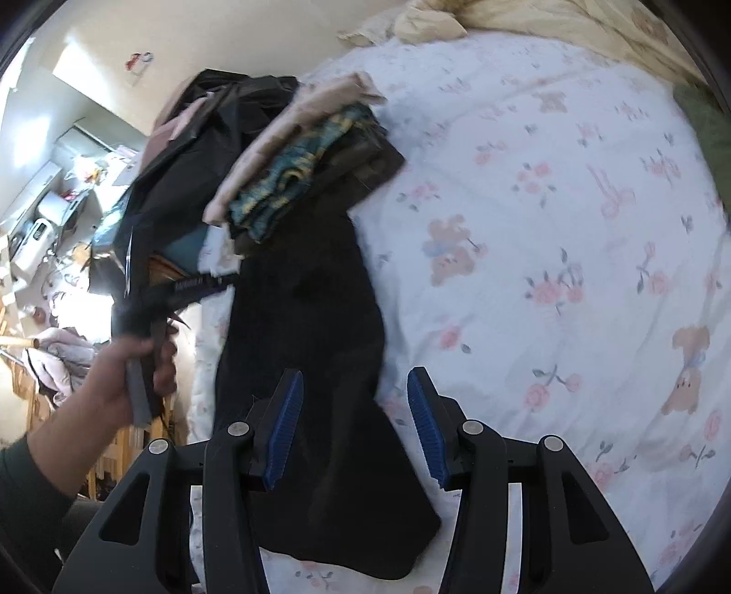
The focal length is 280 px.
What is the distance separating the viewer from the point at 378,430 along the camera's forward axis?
0.199 meters

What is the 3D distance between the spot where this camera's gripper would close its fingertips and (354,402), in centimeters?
9.5

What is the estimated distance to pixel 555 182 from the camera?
197mm

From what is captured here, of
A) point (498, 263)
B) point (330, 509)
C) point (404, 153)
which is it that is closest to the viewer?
point (330, 509)

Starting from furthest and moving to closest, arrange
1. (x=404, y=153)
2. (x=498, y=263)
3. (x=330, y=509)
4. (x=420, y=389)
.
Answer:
(x=404, y=153), (x=498, y=263), (x=330, y=509), (x=420, y=389)

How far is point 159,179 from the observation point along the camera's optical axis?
19.55 inches

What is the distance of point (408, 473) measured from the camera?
0.582 ft

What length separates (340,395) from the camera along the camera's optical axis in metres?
0.229

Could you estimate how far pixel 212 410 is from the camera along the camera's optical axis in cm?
32.6

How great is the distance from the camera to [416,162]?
0.325 metres

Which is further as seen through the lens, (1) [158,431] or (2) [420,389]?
(1) [158,431]

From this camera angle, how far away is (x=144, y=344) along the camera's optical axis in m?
0.221

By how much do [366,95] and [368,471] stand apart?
0.416m

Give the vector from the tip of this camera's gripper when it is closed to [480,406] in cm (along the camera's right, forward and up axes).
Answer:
(9.0, 4.9, -3.8)

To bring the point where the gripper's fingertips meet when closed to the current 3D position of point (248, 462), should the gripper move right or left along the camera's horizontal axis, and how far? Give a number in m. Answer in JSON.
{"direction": "left", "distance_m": 0.031}

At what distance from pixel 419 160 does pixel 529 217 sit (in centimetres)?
17.4

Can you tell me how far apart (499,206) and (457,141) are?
0.130 metres

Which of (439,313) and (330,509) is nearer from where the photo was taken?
(330,509)

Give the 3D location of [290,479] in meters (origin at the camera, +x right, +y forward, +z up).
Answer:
(-0.057, 0.212, -0.158)

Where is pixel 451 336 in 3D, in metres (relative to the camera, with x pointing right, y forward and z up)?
(0.078, 0.217, -0.026)

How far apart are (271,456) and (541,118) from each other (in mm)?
397

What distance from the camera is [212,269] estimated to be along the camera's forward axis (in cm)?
50.1

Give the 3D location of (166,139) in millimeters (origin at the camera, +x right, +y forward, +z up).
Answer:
(-758, 808, 664)

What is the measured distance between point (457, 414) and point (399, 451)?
128 mm

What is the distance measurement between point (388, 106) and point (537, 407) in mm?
502

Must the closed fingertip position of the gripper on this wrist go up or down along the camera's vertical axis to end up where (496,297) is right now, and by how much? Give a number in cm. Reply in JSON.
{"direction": "up", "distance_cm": 4.1}

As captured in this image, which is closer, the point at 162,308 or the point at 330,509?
the point at 330,509
